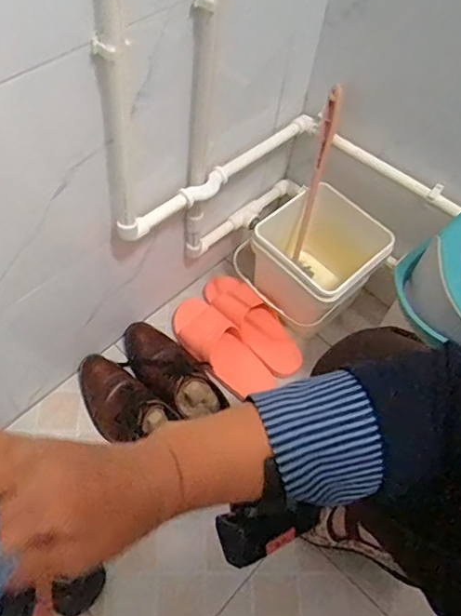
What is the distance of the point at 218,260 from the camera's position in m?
1.077

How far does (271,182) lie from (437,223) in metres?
0.351

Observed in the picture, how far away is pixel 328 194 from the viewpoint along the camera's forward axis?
97.6cm

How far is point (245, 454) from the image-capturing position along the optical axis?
33.4 cm

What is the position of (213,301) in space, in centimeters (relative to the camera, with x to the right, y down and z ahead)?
(-3.5, -1.4, 104.8)

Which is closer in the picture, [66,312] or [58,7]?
[58,7]

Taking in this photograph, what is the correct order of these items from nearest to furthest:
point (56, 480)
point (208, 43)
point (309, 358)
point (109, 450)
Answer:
point (56, 480)
point (109, 450)
point (208, 43)
point (309, 358)

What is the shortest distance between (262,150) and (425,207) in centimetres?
31.7

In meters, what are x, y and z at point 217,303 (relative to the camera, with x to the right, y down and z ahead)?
(-0.025, -0.009, 1.044)

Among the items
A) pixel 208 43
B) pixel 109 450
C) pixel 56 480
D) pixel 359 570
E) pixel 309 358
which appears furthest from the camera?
pixel 309 358

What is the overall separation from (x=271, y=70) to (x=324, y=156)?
17.3cm

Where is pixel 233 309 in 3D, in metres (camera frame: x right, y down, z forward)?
(0.006, 0.002, 1.035)

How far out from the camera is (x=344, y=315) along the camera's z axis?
1115 mm

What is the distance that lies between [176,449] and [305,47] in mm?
790

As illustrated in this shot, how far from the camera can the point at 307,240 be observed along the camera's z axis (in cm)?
108.2

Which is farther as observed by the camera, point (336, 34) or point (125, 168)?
point (336, 34)

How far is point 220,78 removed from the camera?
96.9 cm

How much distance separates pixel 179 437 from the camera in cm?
33.6

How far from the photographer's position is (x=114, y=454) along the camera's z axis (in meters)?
0.304

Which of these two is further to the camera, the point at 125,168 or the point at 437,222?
the point at 437,222

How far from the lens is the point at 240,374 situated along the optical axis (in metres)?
0.967

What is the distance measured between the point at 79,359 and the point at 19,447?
2.277ft

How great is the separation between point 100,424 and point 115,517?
2.112 feet
